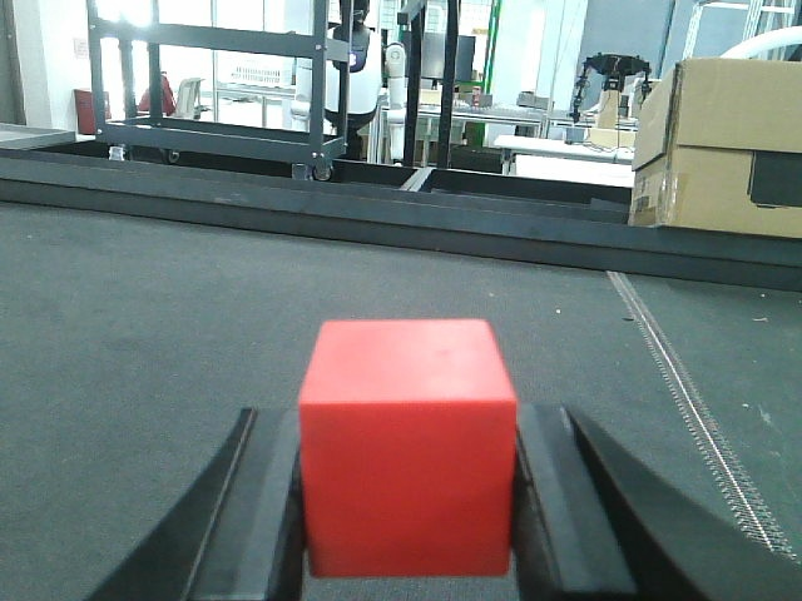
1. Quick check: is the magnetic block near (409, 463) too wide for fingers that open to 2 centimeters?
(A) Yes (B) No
A
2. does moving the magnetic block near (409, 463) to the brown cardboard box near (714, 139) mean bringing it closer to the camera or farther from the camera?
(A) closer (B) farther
B
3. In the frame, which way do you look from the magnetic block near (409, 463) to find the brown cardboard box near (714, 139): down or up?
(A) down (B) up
B
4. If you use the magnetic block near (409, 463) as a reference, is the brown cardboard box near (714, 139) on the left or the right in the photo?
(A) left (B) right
B
